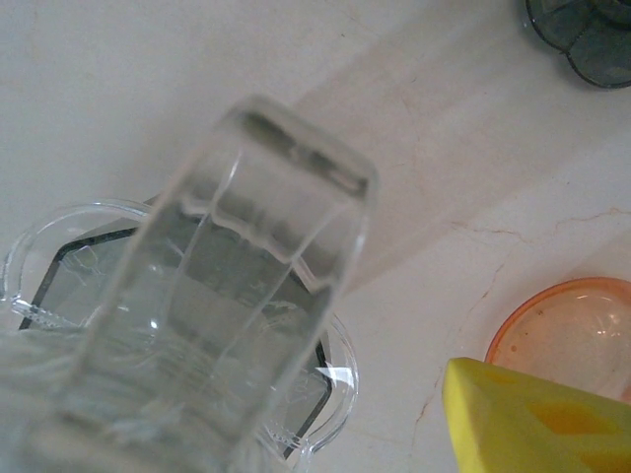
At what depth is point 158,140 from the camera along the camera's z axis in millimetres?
180

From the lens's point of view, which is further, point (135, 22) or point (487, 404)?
point (135, 22)

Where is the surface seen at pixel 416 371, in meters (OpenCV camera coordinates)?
(0.057, 0.074, 0.213)

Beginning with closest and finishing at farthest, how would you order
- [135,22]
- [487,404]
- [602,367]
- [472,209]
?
[487,404], [135,22], [472,209], [602,367]

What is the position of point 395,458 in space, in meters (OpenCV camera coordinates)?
(0.049, 0.131, 0.227)

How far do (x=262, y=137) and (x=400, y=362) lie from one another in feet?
0.456

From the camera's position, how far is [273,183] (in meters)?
0.184

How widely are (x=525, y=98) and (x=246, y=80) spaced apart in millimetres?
130

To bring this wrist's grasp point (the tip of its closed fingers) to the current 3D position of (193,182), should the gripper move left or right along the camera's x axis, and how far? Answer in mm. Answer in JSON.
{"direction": "left", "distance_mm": 58}

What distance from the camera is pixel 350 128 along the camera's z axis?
181 mm

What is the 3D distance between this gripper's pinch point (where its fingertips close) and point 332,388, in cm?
13.2

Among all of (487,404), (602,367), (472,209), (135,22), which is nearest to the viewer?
(487,404)

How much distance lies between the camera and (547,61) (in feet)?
0.580

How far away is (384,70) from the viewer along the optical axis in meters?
0.176

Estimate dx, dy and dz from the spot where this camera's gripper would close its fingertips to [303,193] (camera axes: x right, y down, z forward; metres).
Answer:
(-0.006, -0.054, 0.092)

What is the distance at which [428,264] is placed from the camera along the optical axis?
7.82 inches

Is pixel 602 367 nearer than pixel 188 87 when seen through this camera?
No

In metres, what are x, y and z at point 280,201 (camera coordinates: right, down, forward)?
(-0.016, -0.017, 0.186)

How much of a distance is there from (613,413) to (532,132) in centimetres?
15.4

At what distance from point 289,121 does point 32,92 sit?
11.7 cm

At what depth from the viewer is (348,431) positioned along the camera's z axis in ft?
0.727

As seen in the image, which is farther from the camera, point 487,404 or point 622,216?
point 622,216

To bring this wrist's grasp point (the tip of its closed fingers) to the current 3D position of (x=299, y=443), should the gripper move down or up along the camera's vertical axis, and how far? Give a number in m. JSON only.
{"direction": "down", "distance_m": 0.084}

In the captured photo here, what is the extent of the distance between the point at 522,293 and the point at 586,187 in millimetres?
61

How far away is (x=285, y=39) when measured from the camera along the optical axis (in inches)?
6.74

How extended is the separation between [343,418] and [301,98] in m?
0.173

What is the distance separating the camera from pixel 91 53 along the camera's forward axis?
0.170 m
